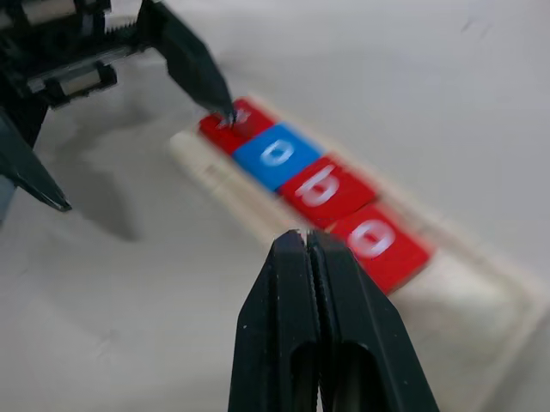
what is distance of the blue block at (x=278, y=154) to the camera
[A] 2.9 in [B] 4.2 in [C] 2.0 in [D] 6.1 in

D

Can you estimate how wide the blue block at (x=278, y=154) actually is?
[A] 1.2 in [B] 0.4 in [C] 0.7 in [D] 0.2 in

A

